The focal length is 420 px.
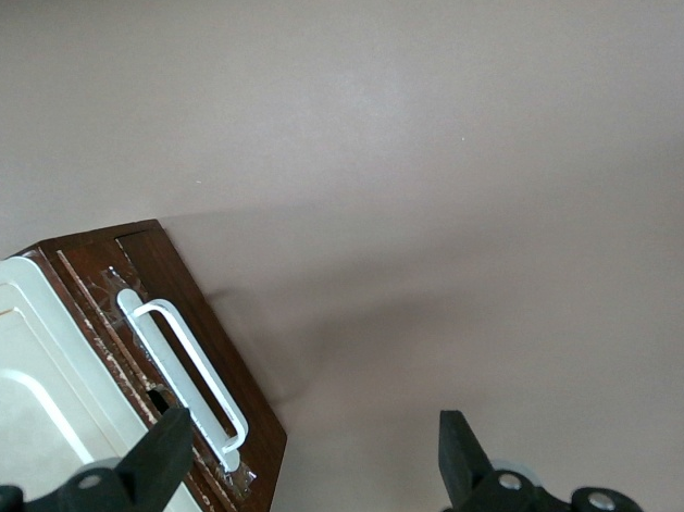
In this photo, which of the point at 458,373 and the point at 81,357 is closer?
the point at 81,357

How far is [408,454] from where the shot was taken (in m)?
0.616

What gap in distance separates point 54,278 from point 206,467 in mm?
215

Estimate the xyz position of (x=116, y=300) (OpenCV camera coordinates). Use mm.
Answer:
(-209, 42, 391)

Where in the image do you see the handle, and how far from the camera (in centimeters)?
[184, 369], 43.5 centimeters

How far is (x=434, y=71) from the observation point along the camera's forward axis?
50.1 centimetres

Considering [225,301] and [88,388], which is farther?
[225,301]

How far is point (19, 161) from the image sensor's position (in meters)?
0.532

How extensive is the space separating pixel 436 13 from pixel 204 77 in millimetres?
283

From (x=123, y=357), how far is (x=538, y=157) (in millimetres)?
508

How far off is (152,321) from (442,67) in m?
0.428

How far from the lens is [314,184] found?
0.533 m

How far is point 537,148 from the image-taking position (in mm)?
519

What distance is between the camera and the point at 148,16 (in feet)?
1.621

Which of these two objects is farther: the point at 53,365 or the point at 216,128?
the point at 216,128

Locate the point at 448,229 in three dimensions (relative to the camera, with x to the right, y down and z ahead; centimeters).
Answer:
(13.7, -3.3, 54.2)

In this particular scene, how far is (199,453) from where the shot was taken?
1.285 ft

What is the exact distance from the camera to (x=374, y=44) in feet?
1.628
